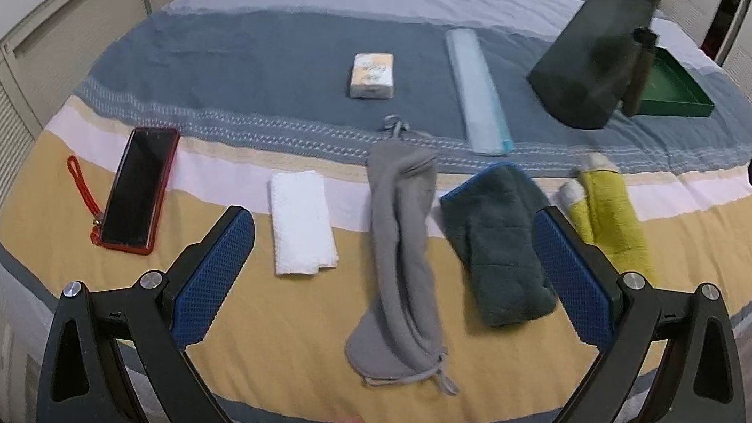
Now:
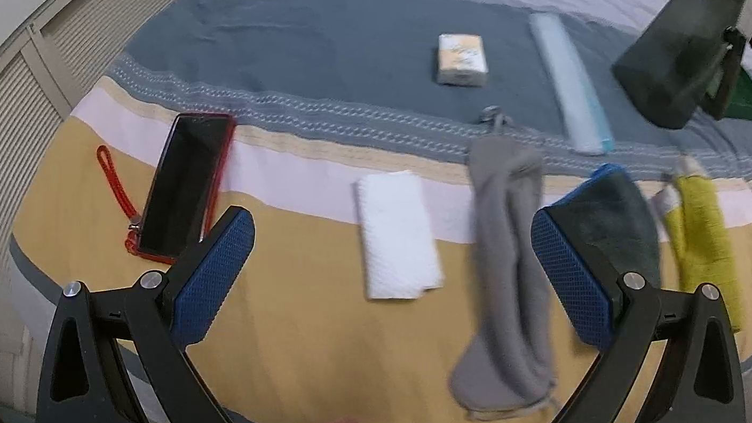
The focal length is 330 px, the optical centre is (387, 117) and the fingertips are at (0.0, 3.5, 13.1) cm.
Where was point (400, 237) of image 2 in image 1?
[303, 225]
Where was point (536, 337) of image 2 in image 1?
[417, 312]
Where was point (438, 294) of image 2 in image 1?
[334, 273]
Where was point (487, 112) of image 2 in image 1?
[387, 120]
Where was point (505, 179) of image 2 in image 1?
[394, 177]
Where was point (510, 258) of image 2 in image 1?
[393, 243]
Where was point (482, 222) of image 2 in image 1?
[373, 213]
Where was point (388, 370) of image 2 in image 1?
[293, 337]
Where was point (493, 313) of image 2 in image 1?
[381, 290]
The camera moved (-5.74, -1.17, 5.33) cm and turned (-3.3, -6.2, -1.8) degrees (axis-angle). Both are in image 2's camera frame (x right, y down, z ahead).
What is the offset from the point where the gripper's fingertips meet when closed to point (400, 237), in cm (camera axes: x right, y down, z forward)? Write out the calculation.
Same point in image 1: (303, 225)
Lens distortion: too large to triangulate
Depth by eye ≈ 23.7 cm
Right of the camera ≈ 1.0 cm
Down from the camera ≈ 9.1 cm
Offset = (right, down, depth) − fingertips = (1.0, 9.1, 23.7) − (0.0, 3.5, 13.1) = (1.0, 5.6, 10.6) cm
Between the fingers? no
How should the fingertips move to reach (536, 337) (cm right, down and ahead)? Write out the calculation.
Same point in image 1: (417, 312)
Lens distortion: too large to triangulate
Depth by eye ≈ 17.2 cm
Right of the camera ≈ 10.3 cm
Down from the camera ≈ 15.3 cm
Offset = (right, down, depth) − fingertips = (10.3, 15.3, 17.2) − (0.0, 3.5, 13.1) = (10.3, 11.8, 4.1) cm
Between the fingers? no
